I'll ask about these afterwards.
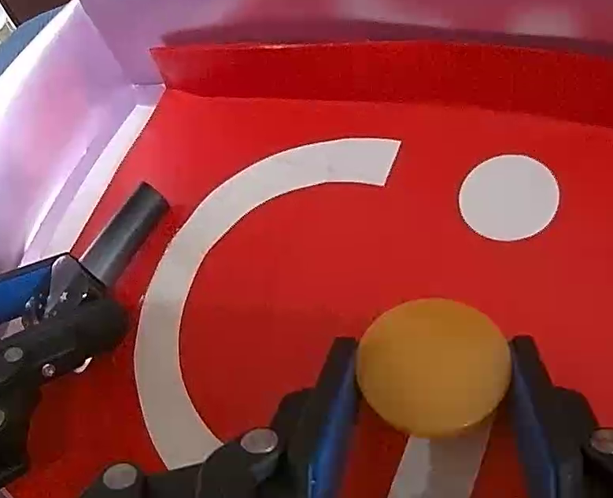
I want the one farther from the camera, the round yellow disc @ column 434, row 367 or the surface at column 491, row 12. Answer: The surface at column 491, row 12
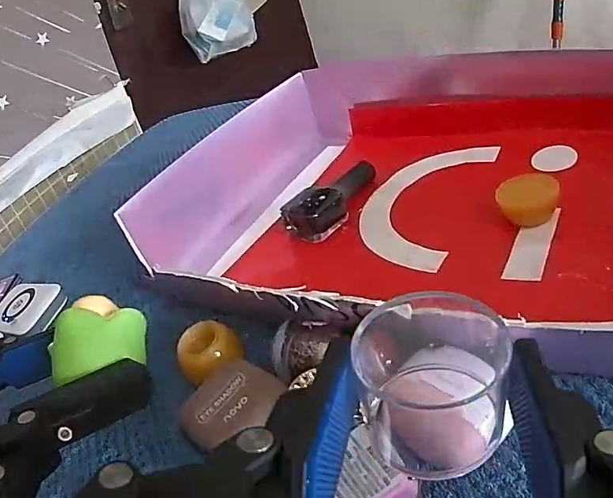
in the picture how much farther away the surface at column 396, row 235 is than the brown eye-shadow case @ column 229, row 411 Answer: ~3.3 in
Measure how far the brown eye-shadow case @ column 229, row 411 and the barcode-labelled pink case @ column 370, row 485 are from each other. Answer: ~3.0 in
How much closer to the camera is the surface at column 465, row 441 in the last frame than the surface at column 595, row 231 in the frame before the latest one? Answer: 0.9 in
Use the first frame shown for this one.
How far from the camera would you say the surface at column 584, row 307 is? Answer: ~4.6 in
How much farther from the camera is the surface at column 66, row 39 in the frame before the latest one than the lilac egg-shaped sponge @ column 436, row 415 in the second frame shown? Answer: 4.8 in
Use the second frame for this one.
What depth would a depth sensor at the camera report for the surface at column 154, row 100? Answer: ~41.7 in
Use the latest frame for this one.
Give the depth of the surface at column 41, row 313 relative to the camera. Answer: ~13.8 in
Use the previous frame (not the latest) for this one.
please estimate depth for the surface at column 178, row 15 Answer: ~7.8 in
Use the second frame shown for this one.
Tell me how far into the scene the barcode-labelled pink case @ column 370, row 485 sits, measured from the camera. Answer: ~6.0 in
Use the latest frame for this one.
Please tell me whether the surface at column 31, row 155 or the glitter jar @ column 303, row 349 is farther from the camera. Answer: The surface at column 31, row 155
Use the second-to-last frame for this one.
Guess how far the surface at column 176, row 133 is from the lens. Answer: ~8.7 in
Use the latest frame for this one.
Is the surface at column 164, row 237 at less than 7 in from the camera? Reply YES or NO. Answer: NO
